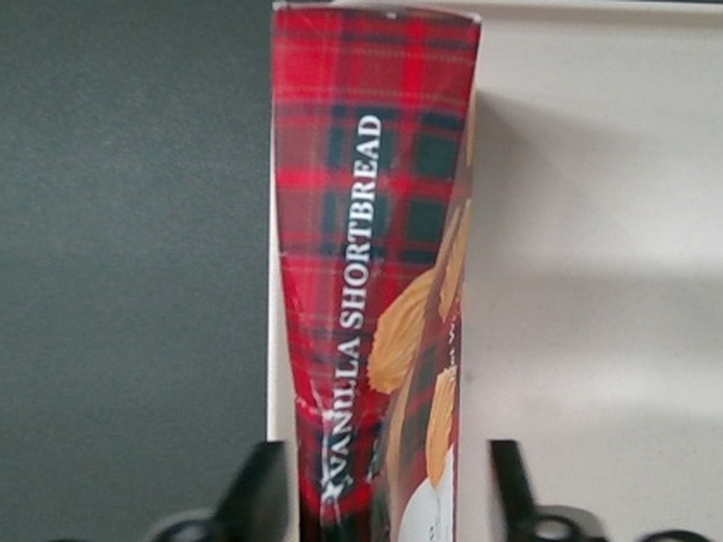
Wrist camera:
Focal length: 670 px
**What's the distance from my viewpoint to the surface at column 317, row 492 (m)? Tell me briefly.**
Along the camera's viewing axis, the surface at column 317, row 492 is 0.130 m out.

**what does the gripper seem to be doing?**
it seems to be picking up or placing a box of shortbread at the edge of a white tray.

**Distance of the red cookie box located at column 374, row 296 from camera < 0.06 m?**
No.

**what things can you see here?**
a vanilla shortbread box, a white tray, a dark surface and gripper fingers

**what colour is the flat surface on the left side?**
dark grey

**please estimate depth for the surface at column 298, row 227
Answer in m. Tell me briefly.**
The surface at column 298, row 227 sits 0.131 m from the camera.

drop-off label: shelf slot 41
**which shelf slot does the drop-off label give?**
slot 41

